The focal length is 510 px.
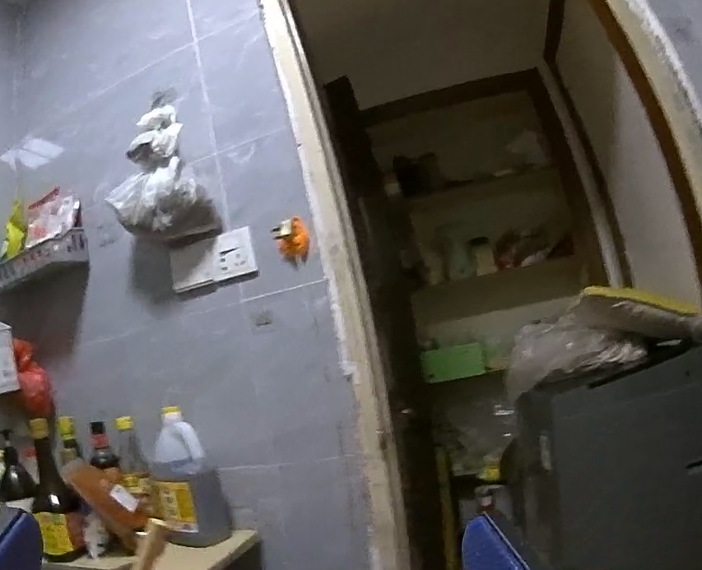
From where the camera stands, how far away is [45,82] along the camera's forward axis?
43.87 inches

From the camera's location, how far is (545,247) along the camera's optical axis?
2047mm

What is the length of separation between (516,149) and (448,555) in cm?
166.3

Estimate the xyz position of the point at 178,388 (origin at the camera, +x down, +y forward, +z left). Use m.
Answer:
(0.195, 0.911, 0.326)

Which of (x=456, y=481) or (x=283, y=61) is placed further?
(x=456, y=481)

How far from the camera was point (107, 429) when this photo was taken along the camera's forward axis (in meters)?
0.937

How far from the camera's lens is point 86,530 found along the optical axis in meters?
0.745

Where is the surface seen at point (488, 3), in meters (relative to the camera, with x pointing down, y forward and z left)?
(-1.102, 1.713, -0.582)

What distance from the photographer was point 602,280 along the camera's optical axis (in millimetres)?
1897

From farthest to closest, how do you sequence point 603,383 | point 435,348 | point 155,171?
point 435,348
point 603,383
point 155,171

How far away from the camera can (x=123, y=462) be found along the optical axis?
36.17 inches

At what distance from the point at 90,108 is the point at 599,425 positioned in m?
1.409

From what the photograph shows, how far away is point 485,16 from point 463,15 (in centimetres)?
9.8

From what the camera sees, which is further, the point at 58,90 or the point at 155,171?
the point at 58,90

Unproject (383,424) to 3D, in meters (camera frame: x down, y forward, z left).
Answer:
(0.236, 0.846, -0.059)

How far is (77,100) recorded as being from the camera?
42.08 inches

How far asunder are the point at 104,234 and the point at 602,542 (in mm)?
1357

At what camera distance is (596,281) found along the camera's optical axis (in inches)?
75.86

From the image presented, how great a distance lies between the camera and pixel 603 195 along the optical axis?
180.4 centimetres

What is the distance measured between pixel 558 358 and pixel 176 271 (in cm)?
94.3

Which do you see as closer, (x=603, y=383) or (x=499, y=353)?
(x=603, y=383)

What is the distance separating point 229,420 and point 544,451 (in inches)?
31.62

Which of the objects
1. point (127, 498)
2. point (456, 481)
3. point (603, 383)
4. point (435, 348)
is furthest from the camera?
point (435, 348)
